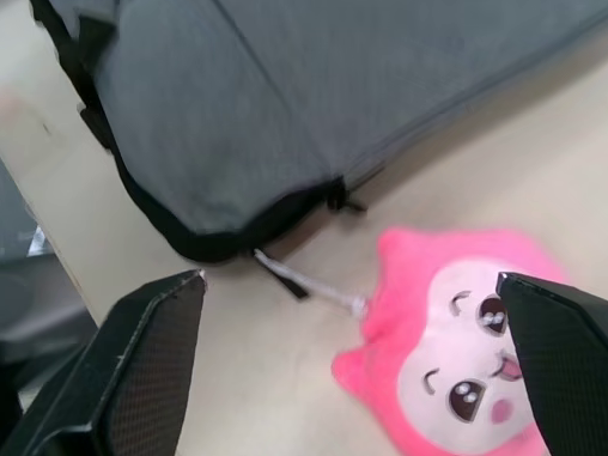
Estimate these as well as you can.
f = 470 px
Query: Quick one: the spot at pixel column 134, row 393 nearer the lens than the spot at pixel column 402, row 192?
Result: Yes
Query: How far back from the lens is the spot at pixel column 352, row 42? Report lengths in inches.
Result: 8 inches
Query: how far away is the spot at pixel column 420, row 213 from the camera in this shot
Report lengths in inches.
Result: 8 inches
